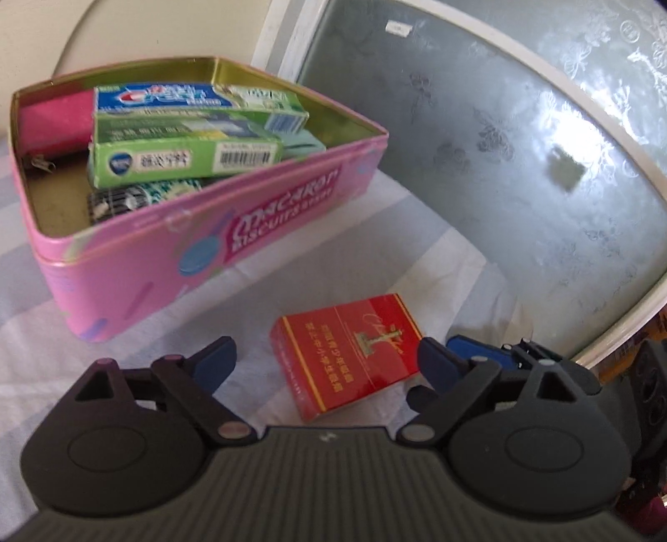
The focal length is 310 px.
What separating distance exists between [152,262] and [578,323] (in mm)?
563

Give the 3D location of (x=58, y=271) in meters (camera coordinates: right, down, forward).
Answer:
(-0.105, 0.001, 0.089)

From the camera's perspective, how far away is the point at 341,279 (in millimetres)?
227

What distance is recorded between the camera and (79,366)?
0.380 ft

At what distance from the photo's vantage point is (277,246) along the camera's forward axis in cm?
22.6

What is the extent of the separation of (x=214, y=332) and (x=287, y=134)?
20.9 centimetres

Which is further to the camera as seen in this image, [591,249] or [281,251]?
[591,249]

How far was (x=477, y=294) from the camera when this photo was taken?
28.7 cm

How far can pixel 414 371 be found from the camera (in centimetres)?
16.9

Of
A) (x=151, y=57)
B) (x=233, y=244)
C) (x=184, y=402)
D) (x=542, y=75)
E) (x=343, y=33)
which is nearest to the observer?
(x=184, y=402)

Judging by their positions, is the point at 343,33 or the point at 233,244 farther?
the point at 343,33

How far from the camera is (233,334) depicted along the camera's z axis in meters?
0.17

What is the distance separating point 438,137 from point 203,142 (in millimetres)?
358

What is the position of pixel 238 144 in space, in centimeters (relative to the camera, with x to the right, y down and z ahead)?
(-5.4, -7.6, 17.6)

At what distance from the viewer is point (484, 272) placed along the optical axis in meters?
0.32

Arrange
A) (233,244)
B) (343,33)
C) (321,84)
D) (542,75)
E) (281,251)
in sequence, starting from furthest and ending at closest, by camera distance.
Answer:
(321,84) > (343,33) > (542,75) > (281,251) > (233,244)

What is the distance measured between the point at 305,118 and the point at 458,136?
23.6 cm

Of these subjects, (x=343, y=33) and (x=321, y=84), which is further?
(x=321, y=84)

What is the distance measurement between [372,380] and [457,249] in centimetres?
22.2

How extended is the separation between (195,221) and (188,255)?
0.075 ft

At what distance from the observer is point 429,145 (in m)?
0.42

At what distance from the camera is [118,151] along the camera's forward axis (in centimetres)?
12.8

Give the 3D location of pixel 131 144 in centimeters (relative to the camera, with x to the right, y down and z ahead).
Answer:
(-10.3, -6.5, 13.1)
